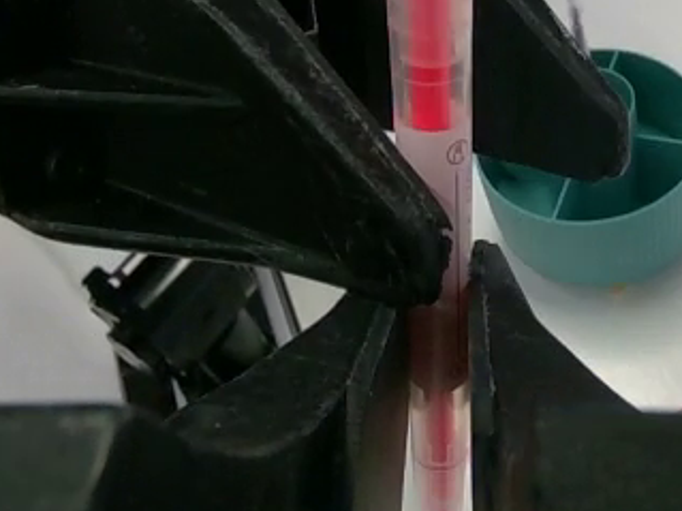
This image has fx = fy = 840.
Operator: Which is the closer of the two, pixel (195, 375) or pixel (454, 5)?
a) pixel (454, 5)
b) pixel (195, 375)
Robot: a
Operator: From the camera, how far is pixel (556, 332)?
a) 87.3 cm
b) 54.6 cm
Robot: b
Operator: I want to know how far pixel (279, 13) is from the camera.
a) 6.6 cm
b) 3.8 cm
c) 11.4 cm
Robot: c
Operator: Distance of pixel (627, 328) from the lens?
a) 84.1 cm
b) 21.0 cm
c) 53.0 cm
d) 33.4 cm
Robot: c
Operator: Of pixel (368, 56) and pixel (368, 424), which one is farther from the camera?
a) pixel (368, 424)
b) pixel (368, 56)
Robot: b
